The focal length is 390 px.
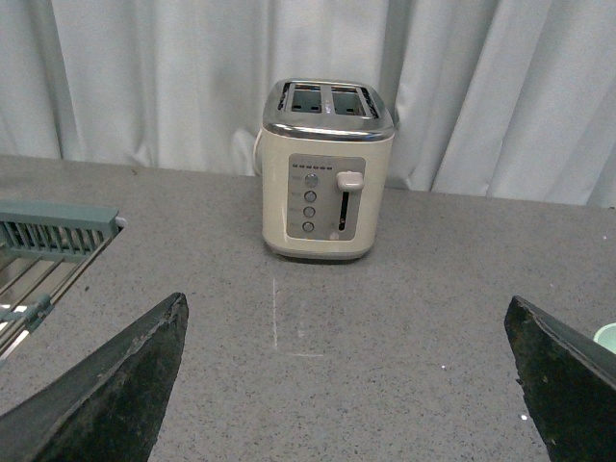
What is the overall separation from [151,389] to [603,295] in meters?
0.59

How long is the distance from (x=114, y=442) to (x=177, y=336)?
2.6 centimetres

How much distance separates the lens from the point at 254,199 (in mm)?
651

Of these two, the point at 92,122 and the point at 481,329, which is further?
the point at 92,122

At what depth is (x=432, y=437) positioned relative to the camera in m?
0.32

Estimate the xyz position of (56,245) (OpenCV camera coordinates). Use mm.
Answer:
(-395, 14, 598)

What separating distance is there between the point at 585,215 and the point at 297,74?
56.0 centimetres

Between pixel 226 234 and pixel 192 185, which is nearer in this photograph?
pixel 226 234

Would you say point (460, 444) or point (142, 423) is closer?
point (142, 423)

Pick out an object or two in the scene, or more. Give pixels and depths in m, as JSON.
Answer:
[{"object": "dish rack", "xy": [43, 254], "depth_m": 0.586}, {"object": "green bowl", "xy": [606, 337], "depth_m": 0.360}]

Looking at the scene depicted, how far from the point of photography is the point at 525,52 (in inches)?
22.10

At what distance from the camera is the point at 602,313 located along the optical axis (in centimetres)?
46.3

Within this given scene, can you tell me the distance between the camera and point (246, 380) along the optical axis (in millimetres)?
354

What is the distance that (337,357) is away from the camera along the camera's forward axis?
15.05 inches

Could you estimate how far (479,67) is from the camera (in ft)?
1.88

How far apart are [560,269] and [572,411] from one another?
550 mm

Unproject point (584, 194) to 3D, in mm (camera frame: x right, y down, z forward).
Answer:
(505, -76, 694)

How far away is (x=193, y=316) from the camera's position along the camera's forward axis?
0.42 m
